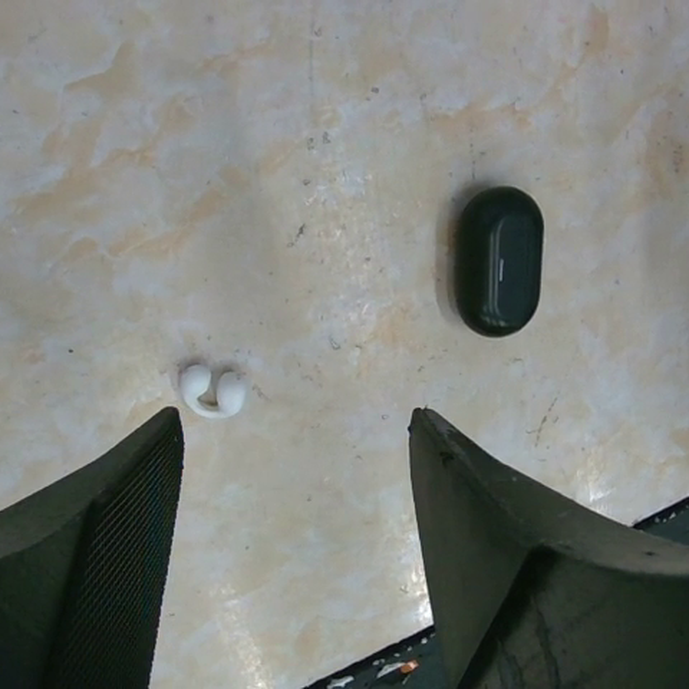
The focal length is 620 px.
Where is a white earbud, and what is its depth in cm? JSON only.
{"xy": [195, 376], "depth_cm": 25.2}
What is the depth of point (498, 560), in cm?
8.5
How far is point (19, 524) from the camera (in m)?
0.080
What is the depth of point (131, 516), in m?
0.101
